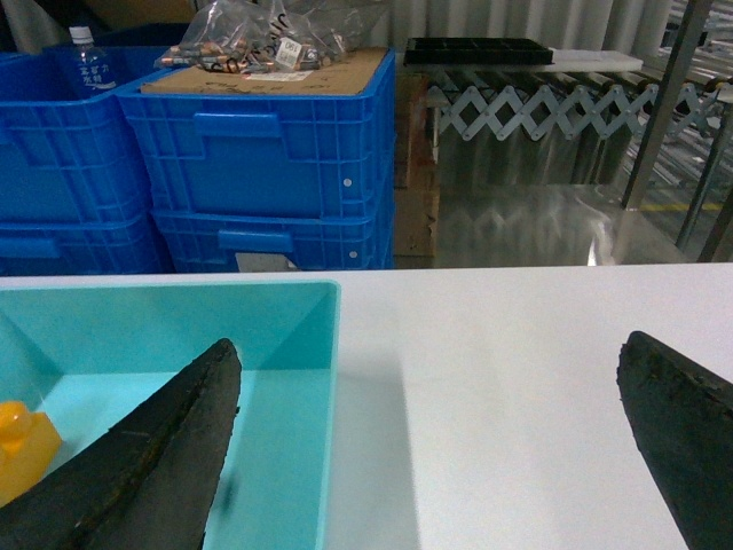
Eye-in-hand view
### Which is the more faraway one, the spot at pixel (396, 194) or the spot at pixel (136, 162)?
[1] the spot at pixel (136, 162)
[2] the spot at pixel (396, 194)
[2] the spot at pixel (396, 194)

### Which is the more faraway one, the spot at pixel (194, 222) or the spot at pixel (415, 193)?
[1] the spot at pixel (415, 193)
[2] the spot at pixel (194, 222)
[1] the spot at pixel (415, 193)

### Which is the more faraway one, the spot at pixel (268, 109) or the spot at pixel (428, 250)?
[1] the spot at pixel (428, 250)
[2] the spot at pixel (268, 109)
[1] the spot at pixel (428, 250)

